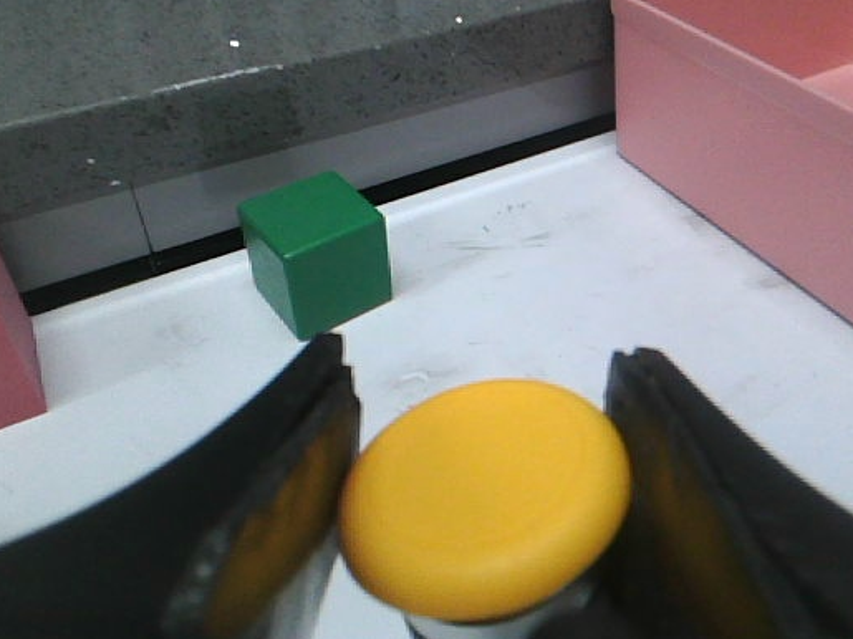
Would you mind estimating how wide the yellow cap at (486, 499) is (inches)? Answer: It's about 1.5 inches across.
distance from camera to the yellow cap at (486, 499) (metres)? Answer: 0.098 metres.
